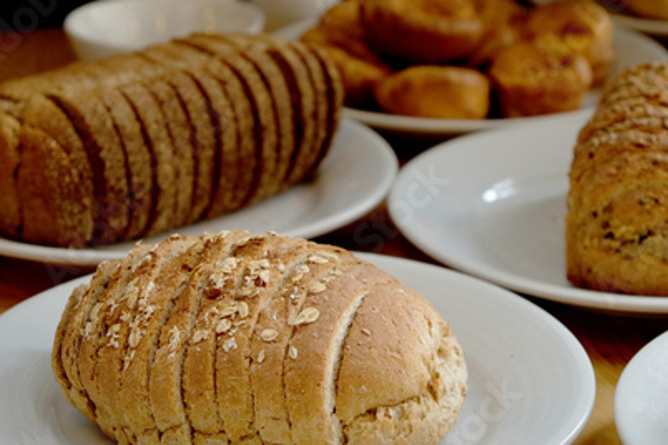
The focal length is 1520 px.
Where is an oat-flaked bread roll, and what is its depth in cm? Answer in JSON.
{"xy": [260, 361], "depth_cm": 62.4}
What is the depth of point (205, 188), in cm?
92.5
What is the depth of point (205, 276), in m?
0.658
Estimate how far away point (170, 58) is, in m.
0.933
